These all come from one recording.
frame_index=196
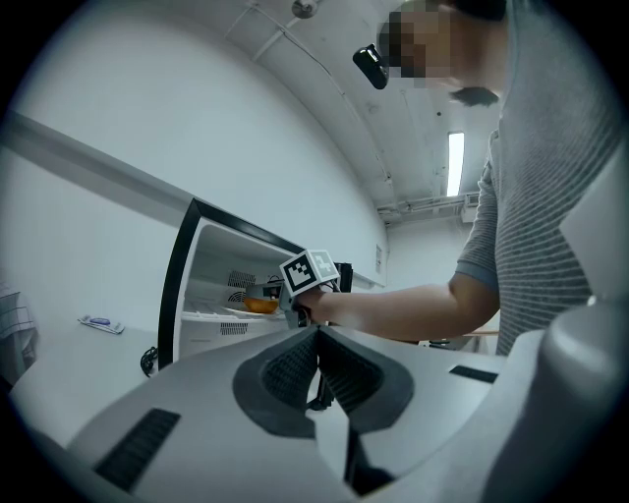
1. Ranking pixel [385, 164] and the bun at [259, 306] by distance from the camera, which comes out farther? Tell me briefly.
Farther: pixel [385, 164]
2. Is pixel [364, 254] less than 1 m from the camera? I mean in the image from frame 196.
No
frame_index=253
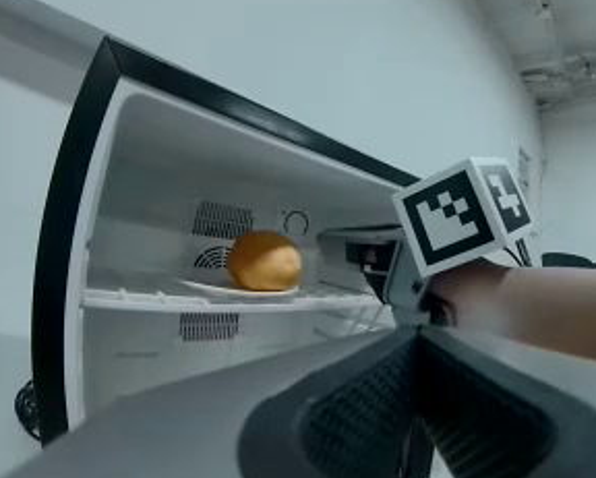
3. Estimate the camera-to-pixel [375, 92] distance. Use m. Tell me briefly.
The depth is 1.18 m.
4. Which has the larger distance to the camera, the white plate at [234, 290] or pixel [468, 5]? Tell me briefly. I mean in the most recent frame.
It's pixel [468, 5].
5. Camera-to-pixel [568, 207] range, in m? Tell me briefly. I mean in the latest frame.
It's 2.50 m away.
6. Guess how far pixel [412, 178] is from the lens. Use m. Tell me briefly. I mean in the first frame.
About 2.24 m from the camera.
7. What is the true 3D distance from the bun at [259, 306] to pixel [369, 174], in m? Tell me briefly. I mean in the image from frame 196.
Just about 2.64 m.
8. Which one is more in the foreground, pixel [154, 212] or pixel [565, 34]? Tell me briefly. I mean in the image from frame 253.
The nearer one is pixel [154, 212].
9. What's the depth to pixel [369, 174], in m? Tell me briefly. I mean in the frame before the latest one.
It's roughly 2.28 m from the lens.
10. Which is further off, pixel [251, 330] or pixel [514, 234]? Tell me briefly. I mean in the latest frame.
Farther: pixel [251, 330]
